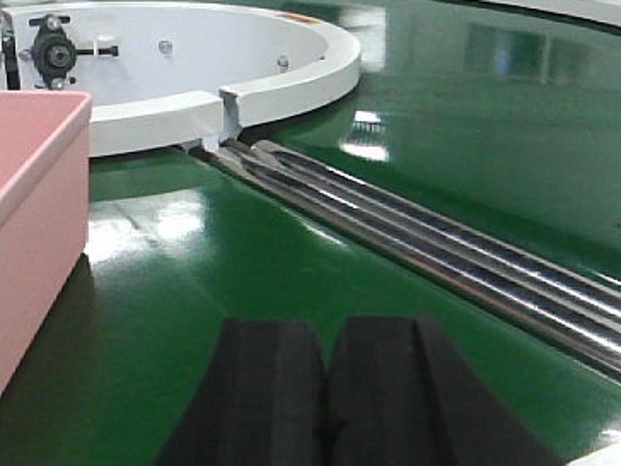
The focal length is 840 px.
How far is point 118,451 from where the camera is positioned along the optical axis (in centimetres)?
38.0

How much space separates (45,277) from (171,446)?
1.286 feet

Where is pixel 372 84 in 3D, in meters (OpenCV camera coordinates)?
(0.070, -0.168, 0.944)

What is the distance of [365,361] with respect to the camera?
107 mm

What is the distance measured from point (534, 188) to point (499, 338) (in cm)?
23.2

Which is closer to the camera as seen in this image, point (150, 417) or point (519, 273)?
point (150, 417)

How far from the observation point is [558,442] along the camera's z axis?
392 mm

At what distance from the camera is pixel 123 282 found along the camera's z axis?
517 mm

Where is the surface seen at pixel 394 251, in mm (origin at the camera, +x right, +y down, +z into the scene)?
(56, 12, 559)

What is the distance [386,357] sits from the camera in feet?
0.353

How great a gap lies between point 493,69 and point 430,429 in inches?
38.07

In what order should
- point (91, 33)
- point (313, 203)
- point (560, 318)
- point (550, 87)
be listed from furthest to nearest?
point (91, 33) > point (550, 87) > point (313, 203) > point (560, 318)

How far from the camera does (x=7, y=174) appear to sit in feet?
1.830

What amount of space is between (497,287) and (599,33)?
32.05 inches

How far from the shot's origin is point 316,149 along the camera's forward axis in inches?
29.33

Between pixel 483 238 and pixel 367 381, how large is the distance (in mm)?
491

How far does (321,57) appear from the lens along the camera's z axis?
3.103 feet

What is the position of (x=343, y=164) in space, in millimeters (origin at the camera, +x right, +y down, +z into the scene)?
(28, -58, 711)

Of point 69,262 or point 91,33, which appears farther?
point 91,33

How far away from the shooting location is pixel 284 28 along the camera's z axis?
1100 mm

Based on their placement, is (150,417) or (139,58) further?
(139,58)

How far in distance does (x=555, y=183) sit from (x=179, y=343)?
1.168ft

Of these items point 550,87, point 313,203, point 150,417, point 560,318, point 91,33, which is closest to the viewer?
point 150,417
